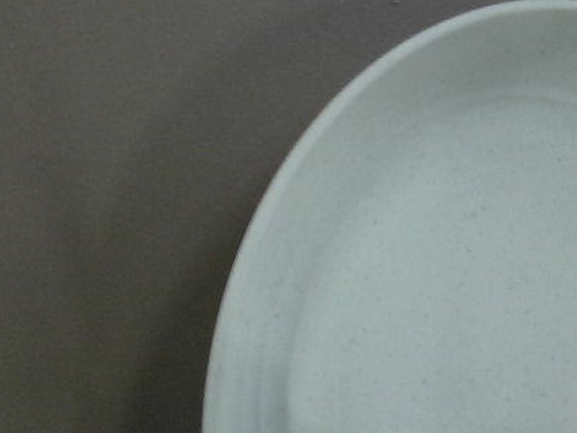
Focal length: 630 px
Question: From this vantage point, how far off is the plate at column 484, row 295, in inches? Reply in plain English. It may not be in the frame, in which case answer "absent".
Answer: 6.8 inches, roughly.

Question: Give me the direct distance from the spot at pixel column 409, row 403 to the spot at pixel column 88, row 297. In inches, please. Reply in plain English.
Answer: They're about 3.3 inches apart.

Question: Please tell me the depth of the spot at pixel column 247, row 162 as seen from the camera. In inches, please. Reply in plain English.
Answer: The camera is 6.0 inches from the spot at pixel column 247, row 162.

